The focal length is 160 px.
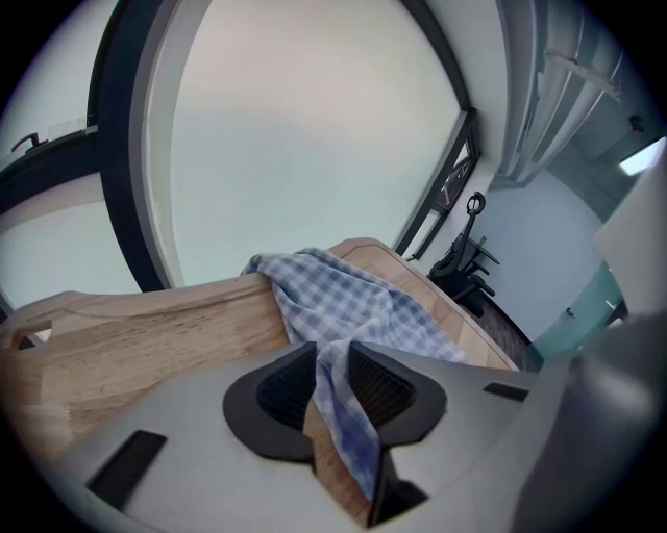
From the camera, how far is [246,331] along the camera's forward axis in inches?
5.43

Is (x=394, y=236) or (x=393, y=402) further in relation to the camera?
(x=394, y=236)

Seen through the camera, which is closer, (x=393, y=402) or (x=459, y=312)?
(x=393, y=402)

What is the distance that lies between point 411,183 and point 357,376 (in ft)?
4.112

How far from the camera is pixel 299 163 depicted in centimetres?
49.6

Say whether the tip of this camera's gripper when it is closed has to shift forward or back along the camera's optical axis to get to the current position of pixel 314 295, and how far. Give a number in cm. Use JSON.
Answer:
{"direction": "forward", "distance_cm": 7.2}

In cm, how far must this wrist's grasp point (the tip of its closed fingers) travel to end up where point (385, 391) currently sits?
4.6

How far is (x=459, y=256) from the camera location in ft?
3.534

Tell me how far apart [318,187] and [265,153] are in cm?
25.6

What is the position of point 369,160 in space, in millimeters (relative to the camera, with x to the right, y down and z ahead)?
(163, -511, 664)

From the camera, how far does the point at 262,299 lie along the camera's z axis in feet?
0.565

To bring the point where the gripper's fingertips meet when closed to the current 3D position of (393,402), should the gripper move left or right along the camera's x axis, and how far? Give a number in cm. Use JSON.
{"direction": "right", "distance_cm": 2.2}

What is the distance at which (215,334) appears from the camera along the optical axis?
0.123 meters

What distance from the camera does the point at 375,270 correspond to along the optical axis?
0.996ft

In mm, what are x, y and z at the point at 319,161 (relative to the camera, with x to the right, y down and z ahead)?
(-61, -403, 534)

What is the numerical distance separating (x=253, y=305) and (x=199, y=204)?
0.451 metres

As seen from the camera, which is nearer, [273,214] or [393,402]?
[393,402]

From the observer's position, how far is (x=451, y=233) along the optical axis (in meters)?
1.807

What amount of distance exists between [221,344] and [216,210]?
483mm

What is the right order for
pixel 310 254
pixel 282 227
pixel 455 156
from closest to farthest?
pixel 310 254
pixel 282 227
pixel 455 156

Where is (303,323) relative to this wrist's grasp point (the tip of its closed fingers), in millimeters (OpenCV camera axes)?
(-39, 2, 38)

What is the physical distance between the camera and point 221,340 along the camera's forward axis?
12.1 cm

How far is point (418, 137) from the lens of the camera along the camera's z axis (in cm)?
72.9

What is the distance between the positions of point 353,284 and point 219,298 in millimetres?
165

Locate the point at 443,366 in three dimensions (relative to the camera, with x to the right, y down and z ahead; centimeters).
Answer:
(5.4, 5.0, 6.2)

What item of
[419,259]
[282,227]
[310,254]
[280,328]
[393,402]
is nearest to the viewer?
[393,402]
